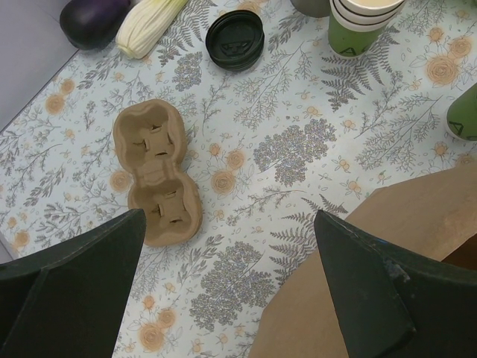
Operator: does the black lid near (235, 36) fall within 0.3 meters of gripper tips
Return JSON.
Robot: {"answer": false}
